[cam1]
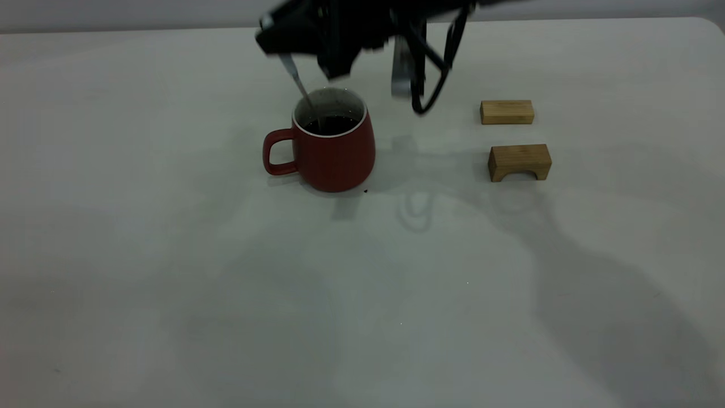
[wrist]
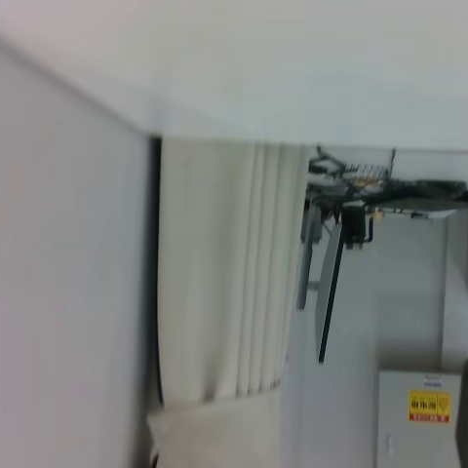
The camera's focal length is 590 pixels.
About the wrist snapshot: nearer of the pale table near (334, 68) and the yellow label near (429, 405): The pale table.
